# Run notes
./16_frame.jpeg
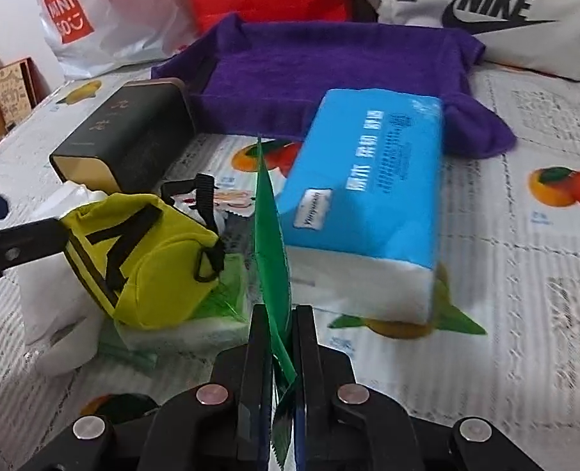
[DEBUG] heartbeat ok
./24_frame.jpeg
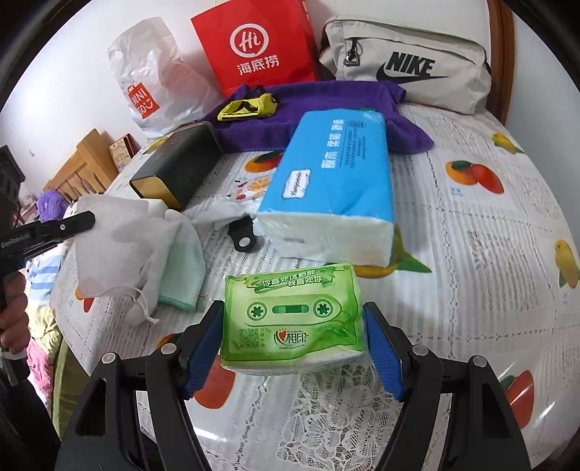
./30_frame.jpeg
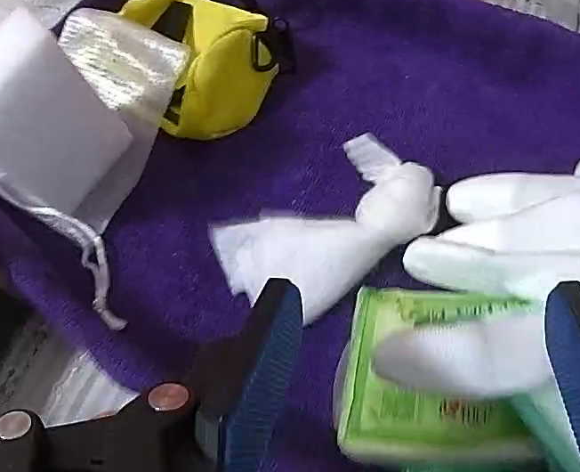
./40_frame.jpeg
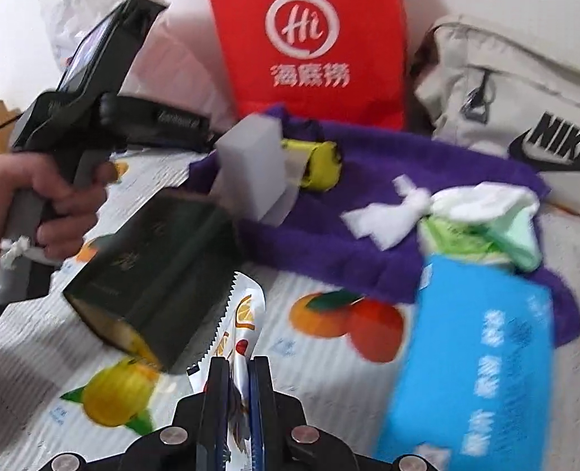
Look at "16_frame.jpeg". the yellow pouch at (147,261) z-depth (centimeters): 18.2
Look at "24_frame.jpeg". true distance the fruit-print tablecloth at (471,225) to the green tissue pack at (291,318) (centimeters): 18.2
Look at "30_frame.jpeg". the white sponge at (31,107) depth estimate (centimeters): 18.3
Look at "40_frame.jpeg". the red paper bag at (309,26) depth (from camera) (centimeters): 35.3
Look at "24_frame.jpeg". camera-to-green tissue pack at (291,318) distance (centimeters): 10.2
